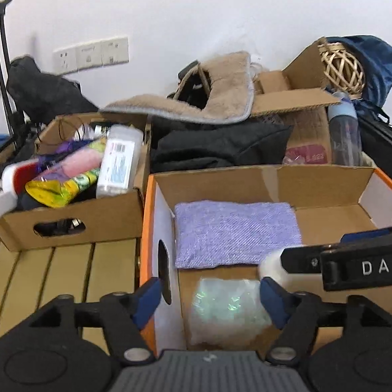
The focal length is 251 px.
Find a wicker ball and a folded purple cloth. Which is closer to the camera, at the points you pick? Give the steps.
Wicker ball: at (345, 68), depth ≈ 57.8 cm
Folded purple cloth: at (236, 236), depth ≈ 25.8 cm
Comparison: 25.8 < 57.8
Closer to the camera: folded purple cloth
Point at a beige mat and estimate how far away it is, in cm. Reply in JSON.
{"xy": [213, 98], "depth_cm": 42.6}
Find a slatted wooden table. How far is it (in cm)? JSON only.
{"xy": [55, 282], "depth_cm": 23.6}
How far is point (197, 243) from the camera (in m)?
0.25
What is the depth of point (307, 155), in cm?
46.3
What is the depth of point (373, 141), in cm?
42.2
